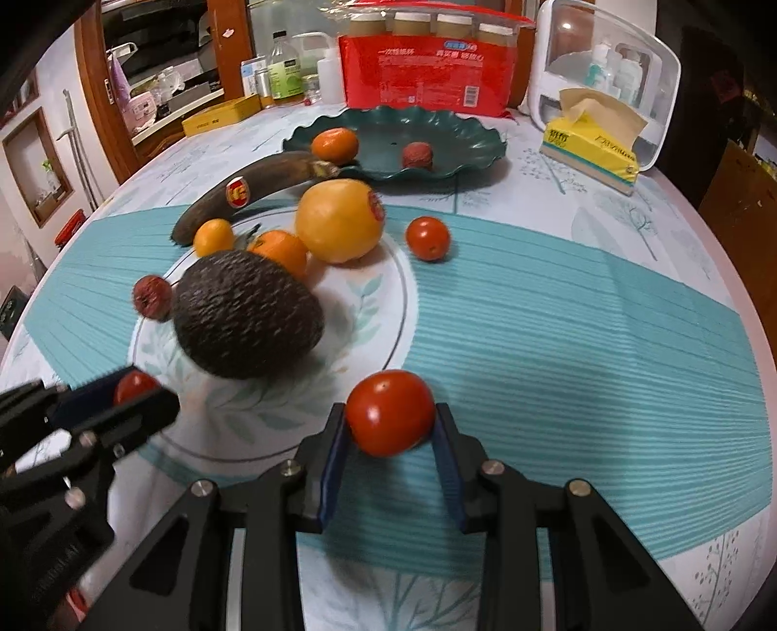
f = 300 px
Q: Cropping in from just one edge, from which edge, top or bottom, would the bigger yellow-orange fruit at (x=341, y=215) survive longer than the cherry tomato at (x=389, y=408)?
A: bottom
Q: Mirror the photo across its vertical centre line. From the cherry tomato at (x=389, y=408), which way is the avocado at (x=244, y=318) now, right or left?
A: right
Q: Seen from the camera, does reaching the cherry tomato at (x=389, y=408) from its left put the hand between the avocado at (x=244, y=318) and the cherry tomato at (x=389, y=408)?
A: yes
